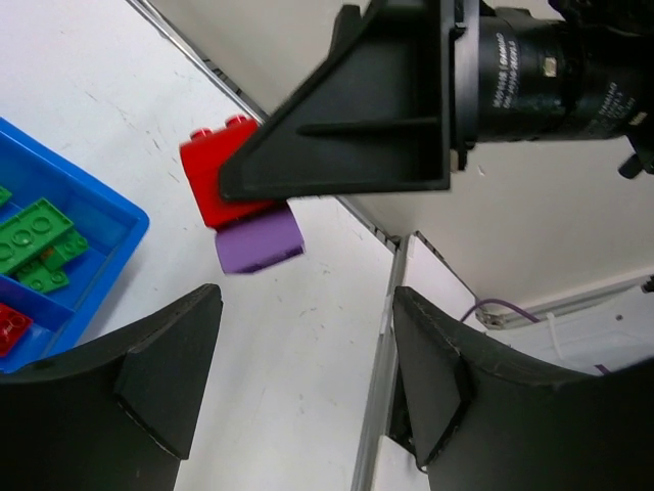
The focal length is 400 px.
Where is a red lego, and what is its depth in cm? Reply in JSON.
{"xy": [16, 329], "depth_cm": 29.3}
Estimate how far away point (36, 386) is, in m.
0.055
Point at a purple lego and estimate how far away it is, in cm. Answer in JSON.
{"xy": [250, 246], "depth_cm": 14.7}
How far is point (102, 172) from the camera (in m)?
0.412
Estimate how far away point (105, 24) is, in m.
0.490
